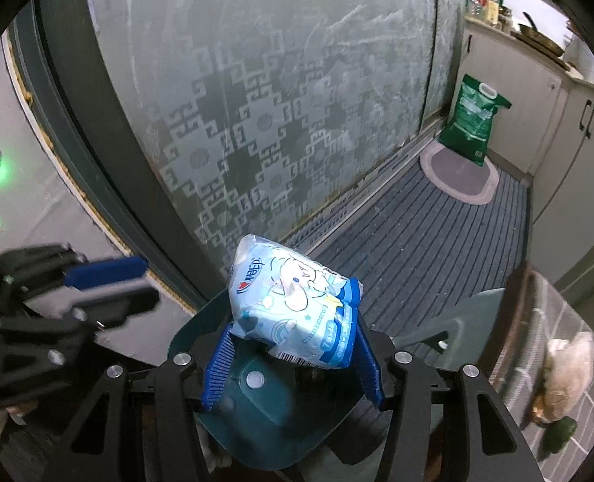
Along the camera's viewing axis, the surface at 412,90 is 57.9 centimetres out.
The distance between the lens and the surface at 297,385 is 45.4 centimetres.
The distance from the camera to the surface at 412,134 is 78.4 centimetres.
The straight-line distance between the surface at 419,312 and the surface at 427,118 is 88.0 centimetres.
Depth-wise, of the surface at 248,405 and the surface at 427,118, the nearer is the surface at 248,405.
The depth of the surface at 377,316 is 55.4 centimetres.
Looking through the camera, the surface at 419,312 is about 54.6 centimetres away.
